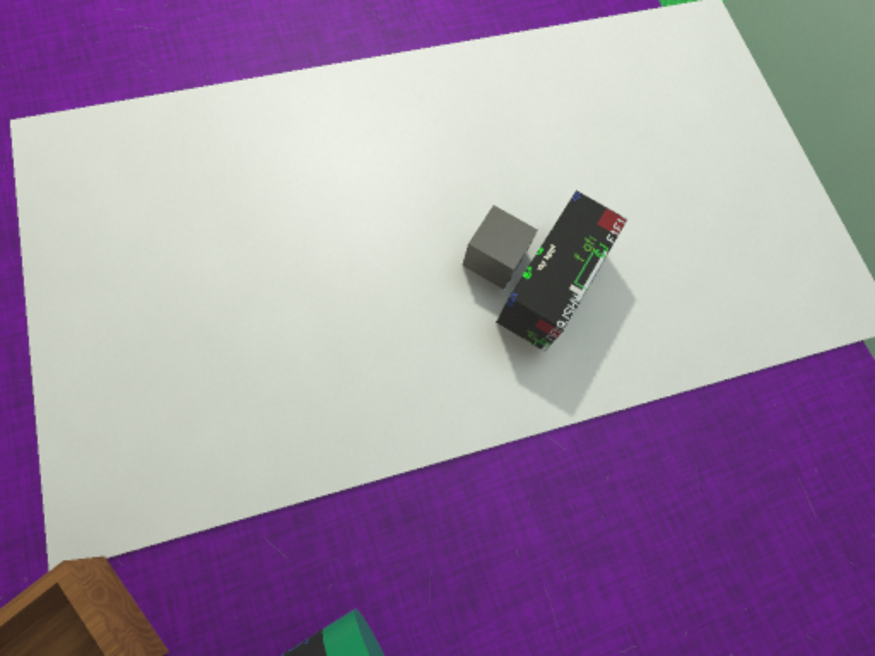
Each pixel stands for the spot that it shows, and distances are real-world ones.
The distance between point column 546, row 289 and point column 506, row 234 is 1.6 inches.
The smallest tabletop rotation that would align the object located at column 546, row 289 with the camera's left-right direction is 58 degrees.
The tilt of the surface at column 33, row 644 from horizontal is 0 degrees.
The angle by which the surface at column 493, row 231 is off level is 0 degrees.
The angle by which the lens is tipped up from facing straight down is 19 degrees.
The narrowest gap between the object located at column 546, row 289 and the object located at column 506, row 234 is 0.2 inches.
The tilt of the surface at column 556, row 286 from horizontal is 0 degrees.
